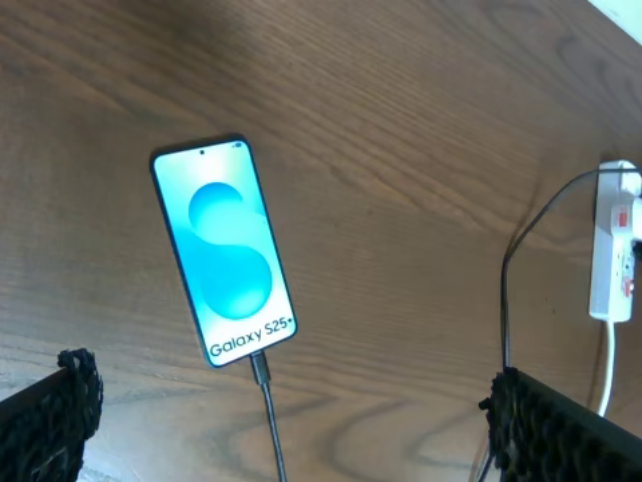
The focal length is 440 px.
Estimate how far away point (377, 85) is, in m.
0.40
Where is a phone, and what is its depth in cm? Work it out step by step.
Position in the image: (203, 169)
Edge pixels: (195, 141), (256, 352)
Size in pixels = √((256 - 195)² + (352 - 141)²) = 220 px
True size ≈ 16.1 cm
Distance from the camera = focal length · true size / size in pixels = 440 · 16.1 / 220 = 32.2 cm
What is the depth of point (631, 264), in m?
0.55
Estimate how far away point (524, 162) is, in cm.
49.4
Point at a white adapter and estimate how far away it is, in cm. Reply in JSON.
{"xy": [629, 222], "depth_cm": 50.9}
